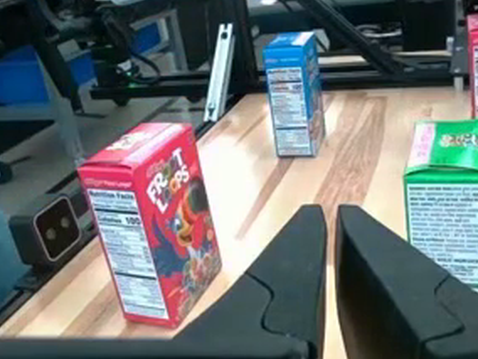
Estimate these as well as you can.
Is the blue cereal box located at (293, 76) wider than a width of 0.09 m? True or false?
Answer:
false
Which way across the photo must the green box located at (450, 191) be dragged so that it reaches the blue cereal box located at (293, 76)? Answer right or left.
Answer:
left
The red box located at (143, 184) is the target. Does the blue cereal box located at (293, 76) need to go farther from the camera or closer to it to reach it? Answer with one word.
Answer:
closer
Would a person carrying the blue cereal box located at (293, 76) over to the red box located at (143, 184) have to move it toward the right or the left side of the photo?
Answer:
left
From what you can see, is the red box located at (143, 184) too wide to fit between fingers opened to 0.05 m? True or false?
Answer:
true
